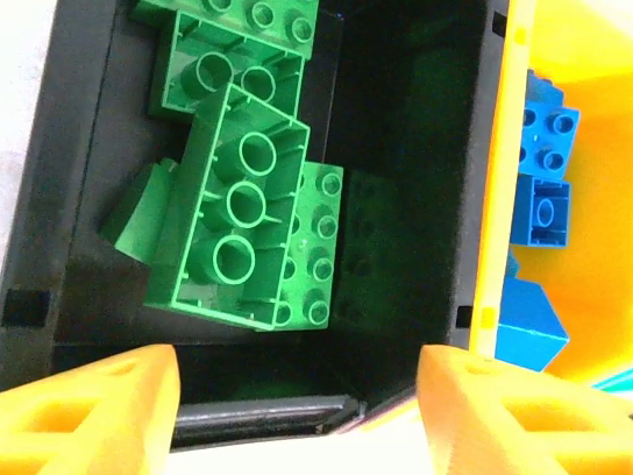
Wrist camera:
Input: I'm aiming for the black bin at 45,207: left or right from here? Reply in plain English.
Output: The black bin at 45,207 is positioned to the gripper's left.
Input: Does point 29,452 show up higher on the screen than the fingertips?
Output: No.
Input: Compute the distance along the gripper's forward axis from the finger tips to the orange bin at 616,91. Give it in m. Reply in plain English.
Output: Moving straight along its axis, the tool tip reaches the level of the orange bin at 616,91 after 0.146m.
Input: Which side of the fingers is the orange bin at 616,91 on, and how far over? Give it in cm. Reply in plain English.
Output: To line the gripper up with the orange bin at 616,91, it needs to move 15.2cm right.
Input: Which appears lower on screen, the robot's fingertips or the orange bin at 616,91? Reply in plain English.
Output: In the camera image, the robot's fingertips appear lower than the orange bin at 616,91.
